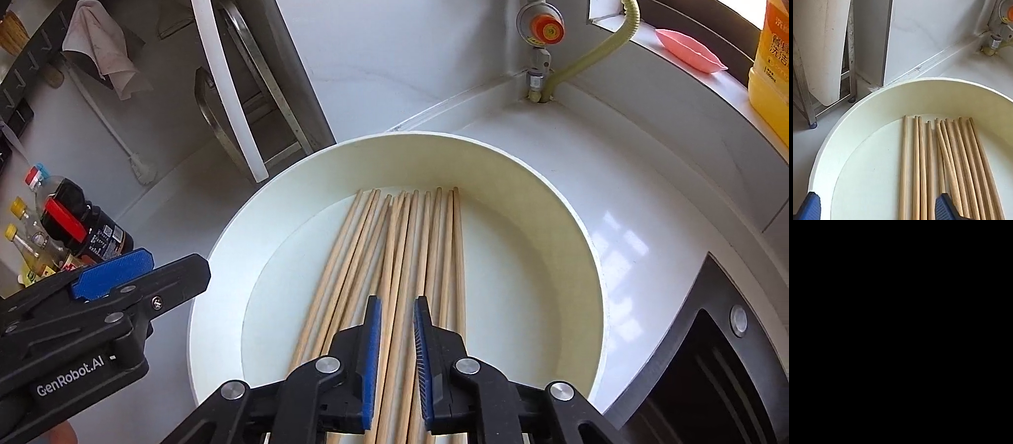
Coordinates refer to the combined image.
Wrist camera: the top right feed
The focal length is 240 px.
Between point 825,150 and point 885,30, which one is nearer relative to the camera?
point 825,150

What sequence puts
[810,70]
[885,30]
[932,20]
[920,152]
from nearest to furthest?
[810,70] → [885,30] → [920,152] → [932,20]

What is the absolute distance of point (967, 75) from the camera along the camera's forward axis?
1.389 ft

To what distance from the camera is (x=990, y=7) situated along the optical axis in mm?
431

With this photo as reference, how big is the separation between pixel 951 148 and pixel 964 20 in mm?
228

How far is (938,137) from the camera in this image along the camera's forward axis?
29.1 centimetres

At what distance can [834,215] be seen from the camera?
0.702 ft

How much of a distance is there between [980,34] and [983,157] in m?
0.29

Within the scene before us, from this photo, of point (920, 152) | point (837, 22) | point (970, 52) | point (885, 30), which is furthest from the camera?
point (970, 52)

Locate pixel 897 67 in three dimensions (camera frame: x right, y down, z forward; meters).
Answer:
(-0.007, -0.056, 0.311)

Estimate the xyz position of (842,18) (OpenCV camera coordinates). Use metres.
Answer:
(-0.048, -0.077, 0.180)

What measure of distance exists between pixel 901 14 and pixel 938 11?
7.7cm

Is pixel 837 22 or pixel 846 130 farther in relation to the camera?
pixel 846 130

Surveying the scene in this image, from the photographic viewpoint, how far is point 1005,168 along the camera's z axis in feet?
0.92

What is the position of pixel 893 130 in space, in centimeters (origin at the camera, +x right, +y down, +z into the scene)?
(-1.2, 2.6, 29.1)

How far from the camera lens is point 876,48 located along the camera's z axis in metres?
0.27

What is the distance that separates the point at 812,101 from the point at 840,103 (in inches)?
2.21

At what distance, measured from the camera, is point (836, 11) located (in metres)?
0.17

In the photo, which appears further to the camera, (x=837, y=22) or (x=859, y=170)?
(x=859, y=170)

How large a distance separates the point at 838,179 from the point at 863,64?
0.487 ft

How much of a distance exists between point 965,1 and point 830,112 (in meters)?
0.27

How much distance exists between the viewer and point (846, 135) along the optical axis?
0.23 m

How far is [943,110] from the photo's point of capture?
0.31 meters
